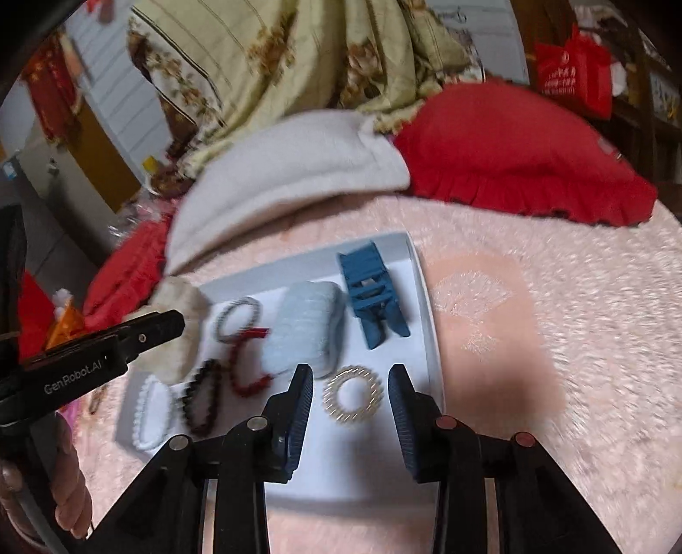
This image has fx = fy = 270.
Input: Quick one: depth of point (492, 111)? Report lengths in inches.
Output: about 9.8 inches
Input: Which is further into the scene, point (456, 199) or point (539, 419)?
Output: point (456, 199)
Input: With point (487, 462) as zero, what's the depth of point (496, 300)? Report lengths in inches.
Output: about 4.8 inches
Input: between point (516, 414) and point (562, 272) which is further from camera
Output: point (562, 272)
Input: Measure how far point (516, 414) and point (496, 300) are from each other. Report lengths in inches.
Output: about 3.5 inches
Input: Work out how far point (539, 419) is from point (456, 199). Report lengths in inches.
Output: about 9.2 inches
